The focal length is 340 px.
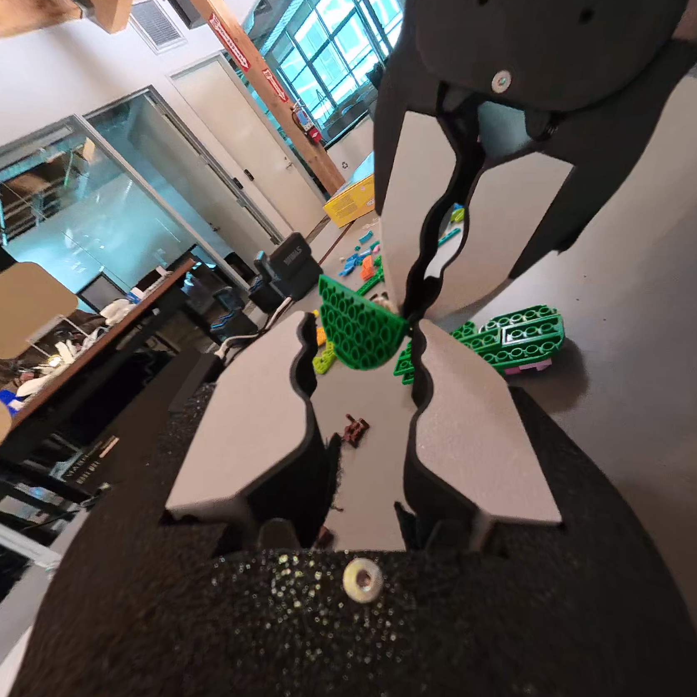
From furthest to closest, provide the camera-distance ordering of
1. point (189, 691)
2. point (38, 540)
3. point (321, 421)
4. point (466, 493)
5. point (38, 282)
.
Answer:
point (38, 540) → point (38, 282) → point (321, 421) → point (466, 493) → point (189, 691)

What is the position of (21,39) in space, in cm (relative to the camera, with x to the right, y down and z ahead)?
(-293.5, -278.5, 311.6)

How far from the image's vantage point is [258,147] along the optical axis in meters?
4.708

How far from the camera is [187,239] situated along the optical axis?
4.055m

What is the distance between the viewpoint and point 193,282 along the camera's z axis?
4603 millimetres

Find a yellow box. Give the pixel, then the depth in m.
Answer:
[349,207], 0.721 m

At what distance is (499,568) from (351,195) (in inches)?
29.01

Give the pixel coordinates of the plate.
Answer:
(358, 328)

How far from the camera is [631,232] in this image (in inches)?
8.50

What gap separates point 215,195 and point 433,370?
5281 millimetres

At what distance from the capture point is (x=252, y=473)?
0.069m

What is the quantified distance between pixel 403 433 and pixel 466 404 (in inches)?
5.61

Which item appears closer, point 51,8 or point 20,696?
point 20,696

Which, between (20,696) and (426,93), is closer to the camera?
(20,696)

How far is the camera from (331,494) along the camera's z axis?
0.223 metres

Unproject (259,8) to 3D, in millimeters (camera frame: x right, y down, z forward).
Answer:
(-1136, -4379, 4337)

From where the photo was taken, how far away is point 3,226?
3.028 meters

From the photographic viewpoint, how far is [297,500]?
0.238 feet

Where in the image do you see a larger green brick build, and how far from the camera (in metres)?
[518,337], 0.194 metres

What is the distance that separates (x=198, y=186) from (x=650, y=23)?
5.414m
